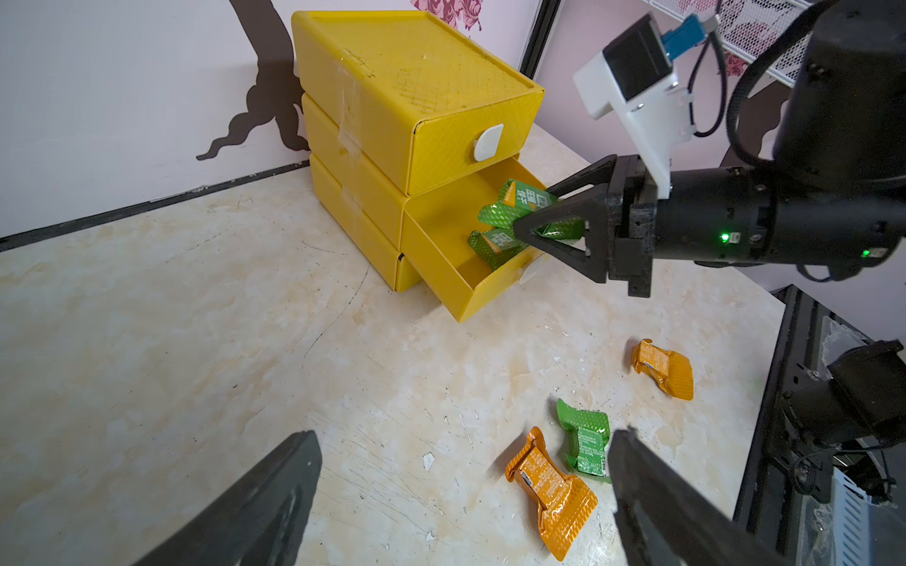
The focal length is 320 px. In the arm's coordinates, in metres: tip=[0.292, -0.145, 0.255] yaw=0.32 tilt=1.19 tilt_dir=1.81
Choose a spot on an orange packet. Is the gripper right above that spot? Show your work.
Orange packet: pixel (561, 494)
Where the gripper would land: (402, 525)
Gap right in the picture ≈ 0.149 m
Gap up in the picture ≈ 0.023 m
Picture right, in the arm's axes = (cos(yaw), sin(yaw)) = (cos(0.32), sin(0.32)) = (0.949, 0.315)
Picture up, in the arm's axes = (-sin(yaw), cos(yaw)) = (-0.315, 0.949)
Move = gap right * picture right + gap up * picture up = 0.149 * (0.949, 0.315) + 0.023 * (-0.315, 0.949) = (0.134, 0.069) m
Goal = tip + move = (0.292, -0.145) + (0.134, 0.069) = (0.426, -0.076) m
Distance to move = sqrt(0.134^2 + 0.069^2) = 0.151 m
Lined up (within 0.02 m)? 0.151 >= 0.02, so no
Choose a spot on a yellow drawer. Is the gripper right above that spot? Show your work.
Yellow drawer: pixel (391, 264)
Where the gripper would land: (402, 525)
Gap right in the picture ≈ -0.042 m
Gap up in the picture ≈ 0.224 m
Picture right, in the arm's axes = (cos(yaw), sin(yaw)) = (cos(0.32), sin(0.32)) = (0.949, 0.315)
Picture up, in the arm's axes = (-sin(yaw), cos(yaw)) = (-0.315, 0.949)
Move = gap right * picture right + gap up * picture up = -0.042 * (0.949, 0.315) + 0.224 * (-0.315, 0.949) = (-0.110, 0.199) m
Goal = tip + move = (0.292, -0.145) + (-0.110, 0.199) = (0.182, 0.054) m
Distance to move = sqrt((-0.110)^2 + 0.199^2) = 0.227 m
Lined up (within 0.02 m)? 0.227 >= 0.02, so no
